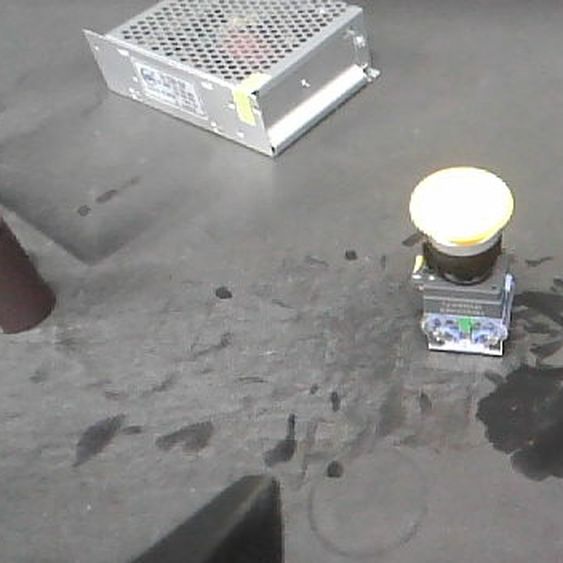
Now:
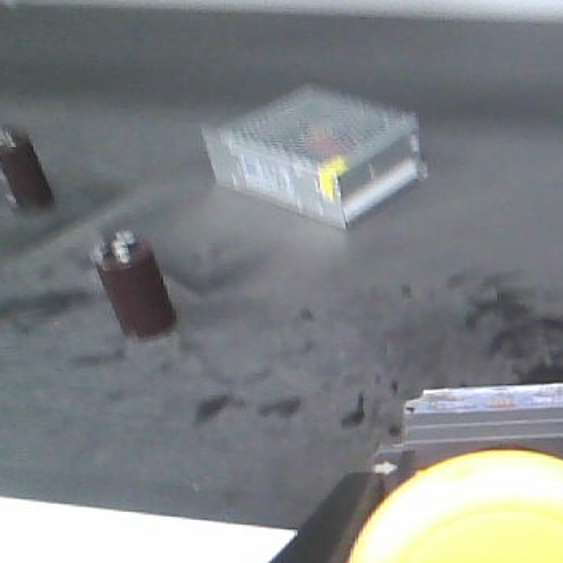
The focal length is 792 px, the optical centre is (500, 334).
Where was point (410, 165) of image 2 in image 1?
[354, 64]
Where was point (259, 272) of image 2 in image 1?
[163, 227]
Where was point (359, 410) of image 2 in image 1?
[288, 437]
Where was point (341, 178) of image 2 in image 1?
[262, 92]
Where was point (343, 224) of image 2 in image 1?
[270, 151]
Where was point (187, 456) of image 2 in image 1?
[65, 513]
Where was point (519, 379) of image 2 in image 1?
[493, 388]
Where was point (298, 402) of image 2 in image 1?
[210, 426]
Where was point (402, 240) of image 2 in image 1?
[346, 177]
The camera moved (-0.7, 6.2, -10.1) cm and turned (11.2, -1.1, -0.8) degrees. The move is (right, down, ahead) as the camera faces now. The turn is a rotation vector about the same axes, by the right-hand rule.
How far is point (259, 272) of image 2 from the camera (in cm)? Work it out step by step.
Same point in image 1: (163, 227)
Lens distortion: small
With the camera's turn undone = (163, 227) rotated by (-11.2, 1.1, 0.8) degrees = (184, 378)
Shift in y = 378 − 272 = 106 px
Pixels from centre = 378 − 334 = 44 px
Depth = (focal length × move down − pixels from centre × move ahead) / shift = (792 × 6.2 − 44 × (-10.1)) / 106 = (4910.4 − (-444.4)) / 106 = 5354.8 / 106 = 50.5 cm
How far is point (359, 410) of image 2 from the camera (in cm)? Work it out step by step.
Same point in image 1: (288, 437)
Lens distortion: small
With the camera's turn undone = (288, 437) rotated by (-11.2, 1.1, 0.8) degrees = (292, 597)
Shift in y = 597 − 410 = 187 px
Pixels from centre = 597 − 334 = 263 px
Depth = (focal length × move down − pixels from centre × move ahead) / shift = (792 × 6.2 − 263 × (-10.1)) / 187 = (4910.4 − (-2656.3)) / 187 = 7566.7 / 187 = 40.5 cm
